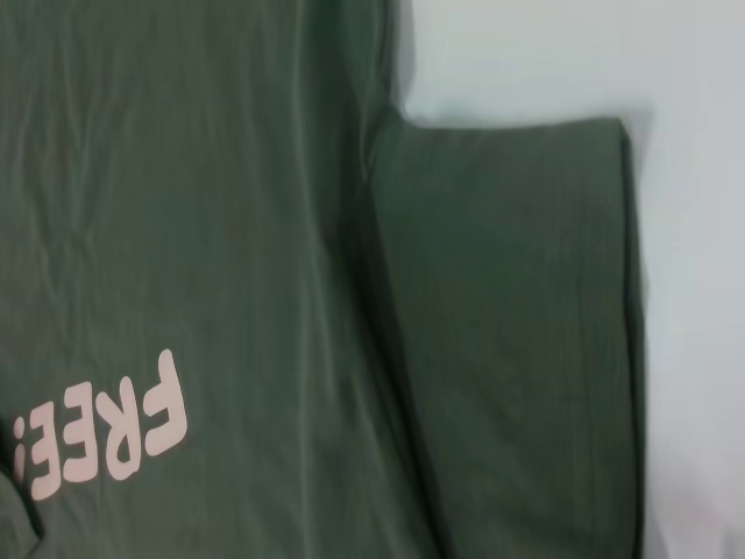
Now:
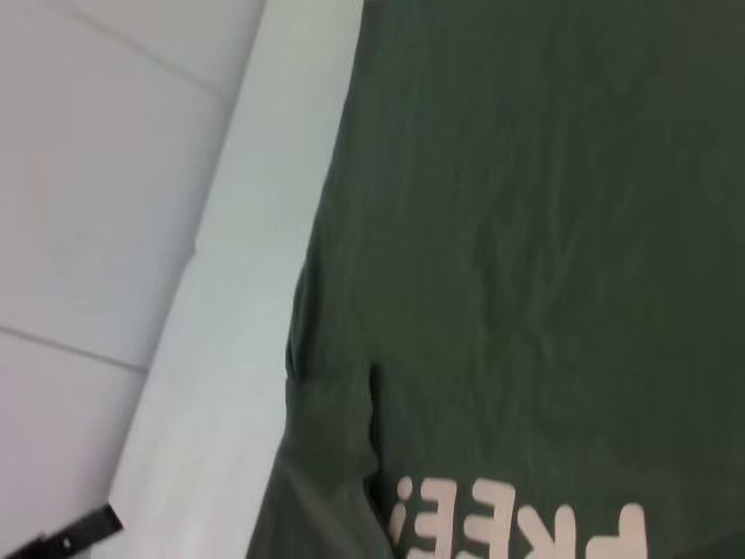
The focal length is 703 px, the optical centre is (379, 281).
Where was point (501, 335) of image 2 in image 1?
[58, 251]
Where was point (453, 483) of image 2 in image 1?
[50, 403]
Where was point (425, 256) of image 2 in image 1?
out of view
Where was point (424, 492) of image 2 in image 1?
[32, 423]
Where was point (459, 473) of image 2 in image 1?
[52, 393]
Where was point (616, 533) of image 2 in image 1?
[158, 380]
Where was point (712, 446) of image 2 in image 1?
[201, 273]
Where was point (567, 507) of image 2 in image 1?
[125, 377]
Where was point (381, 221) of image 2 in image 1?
out of view
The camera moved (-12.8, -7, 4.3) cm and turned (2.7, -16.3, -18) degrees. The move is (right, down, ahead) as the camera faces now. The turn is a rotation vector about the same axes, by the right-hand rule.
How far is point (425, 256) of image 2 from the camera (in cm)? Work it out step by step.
Same point in image 1: out of view, so can't triangulate
Depth by eye ~ 50.9 cm
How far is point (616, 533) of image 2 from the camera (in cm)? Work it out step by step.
Same point in image 1: (158, 380)
Lens distortion: small
Without the rotation = (158, 380) rotated by (-2.7, 16.3, 18) degrees = (338, 368)
Shift in x = 338 - 616 = -278 px
Pixels from centre = 338 - 379 = -41 px
Depth = (focal length * move right - pixels from centre * move ahead) / shift = (703 * (-12.8) - (-41) * 4.3) / (-278) = (-8998.4 - (-176.3)) / (-278) = -8822.1 / (-278) = 31.7 cm
